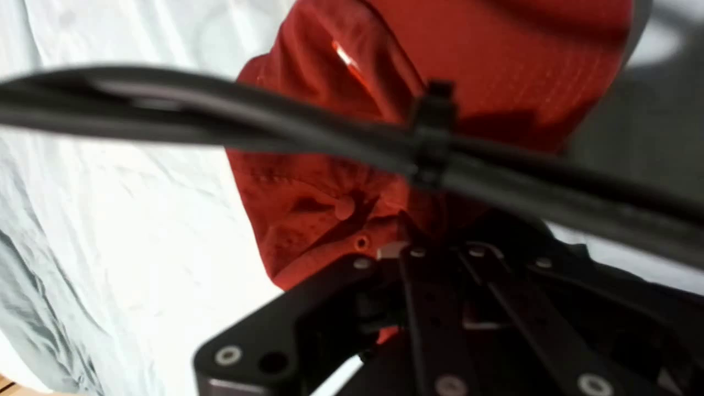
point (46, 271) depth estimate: 0.910 m
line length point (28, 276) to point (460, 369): 1.275 m
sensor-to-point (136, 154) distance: 0.421 m
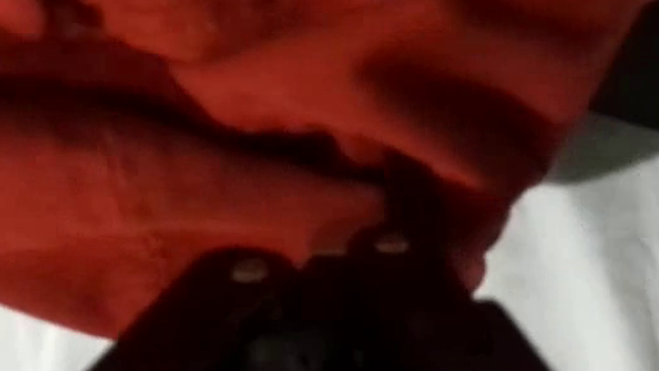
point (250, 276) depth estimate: 0.118 m
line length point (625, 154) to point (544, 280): 0.047 m
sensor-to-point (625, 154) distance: 0.254 m
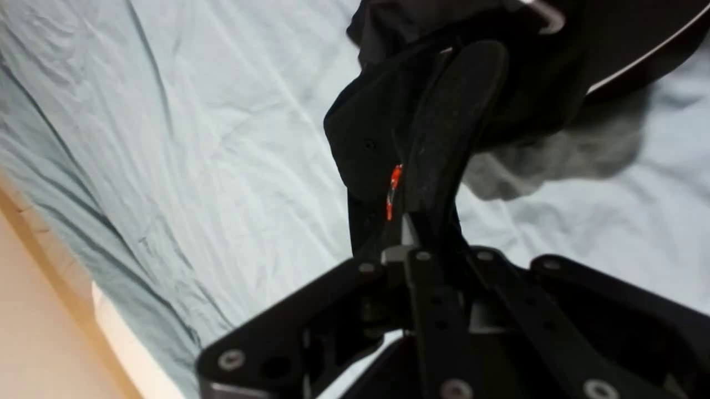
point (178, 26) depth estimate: 0.616 m
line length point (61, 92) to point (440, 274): 1.271 m
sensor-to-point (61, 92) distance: 1.062 m
